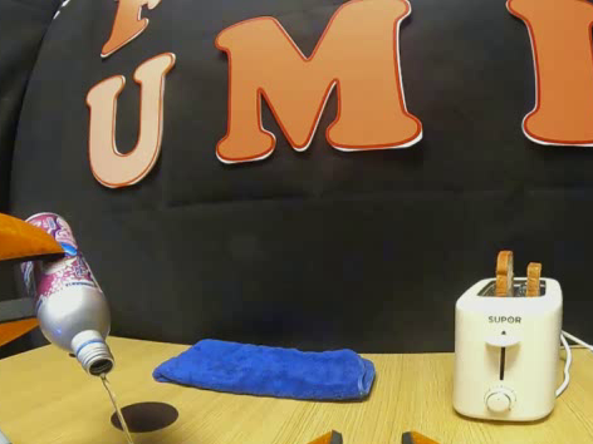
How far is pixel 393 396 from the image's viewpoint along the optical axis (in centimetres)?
48.3

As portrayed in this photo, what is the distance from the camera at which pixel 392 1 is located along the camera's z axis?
1.867ft

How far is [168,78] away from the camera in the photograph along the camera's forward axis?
2.612ft

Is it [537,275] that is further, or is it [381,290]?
[381,290]

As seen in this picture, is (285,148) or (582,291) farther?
(285,148)

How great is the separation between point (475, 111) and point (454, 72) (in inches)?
3.05

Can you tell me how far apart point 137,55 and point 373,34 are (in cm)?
59.4

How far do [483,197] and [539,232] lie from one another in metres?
0.105

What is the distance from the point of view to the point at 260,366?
603mm

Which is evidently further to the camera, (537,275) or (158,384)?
(158,384)

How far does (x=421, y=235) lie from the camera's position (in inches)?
23.29

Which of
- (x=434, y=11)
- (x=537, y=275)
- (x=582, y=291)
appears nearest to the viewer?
(x=537, y=275)

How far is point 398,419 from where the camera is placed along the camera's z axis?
41.3 centimetres

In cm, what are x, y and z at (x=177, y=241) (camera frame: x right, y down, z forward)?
(-24.1, 4.0, 78.6)

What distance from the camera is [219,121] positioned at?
0.736 meters

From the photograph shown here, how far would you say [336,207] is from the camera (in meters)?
0.647

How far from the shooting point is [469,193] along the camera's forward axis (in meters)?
0.551

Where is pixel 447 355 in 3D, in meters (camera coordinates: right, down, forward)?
(0.250, 0.255, 0.604)

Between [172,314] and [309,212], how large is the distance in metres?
0.395

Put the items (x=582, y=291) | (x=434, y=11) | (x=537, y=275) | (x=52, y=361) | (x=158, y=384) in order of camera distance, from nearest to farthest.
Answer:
(x=537, y=275) → (x=582, y=291) → (x=434, y=11) → (x=158, y=384) → (x=52, y=361)

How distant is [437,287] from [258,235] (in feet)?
1.068

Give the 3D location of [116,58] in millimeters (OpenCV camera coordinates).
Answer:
(-490, -491, 899)

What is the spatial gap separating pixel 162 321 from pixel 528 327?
2.376 feet
